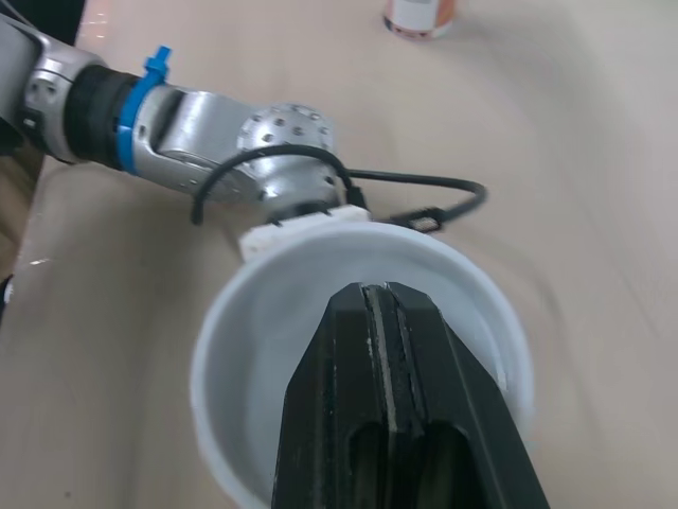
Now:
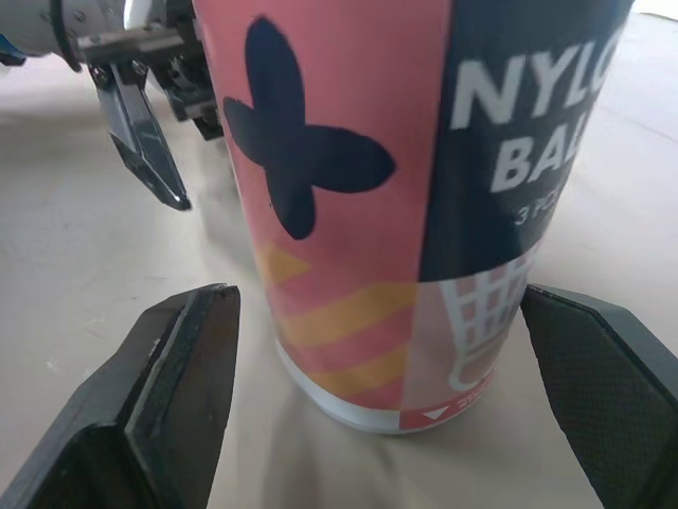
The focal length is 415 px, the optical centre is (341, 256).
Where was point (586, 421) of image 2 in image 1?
on the gripper
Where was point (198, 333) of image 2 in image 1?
on the gripper
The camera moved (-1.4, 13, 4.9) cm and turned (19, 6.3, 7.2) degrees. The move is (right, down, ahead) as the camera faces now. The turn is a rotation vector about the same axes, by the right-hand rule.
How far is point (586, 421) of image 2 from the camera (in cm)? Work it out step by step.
In image 1: it moves with the camera, so can't triangulate
Depth ≈ 7.4 cm
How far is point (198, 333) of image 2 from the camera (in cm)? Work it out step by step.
In image 1: it moves with the camera, so can't triangulate
Depth ≈ 7.0 cm
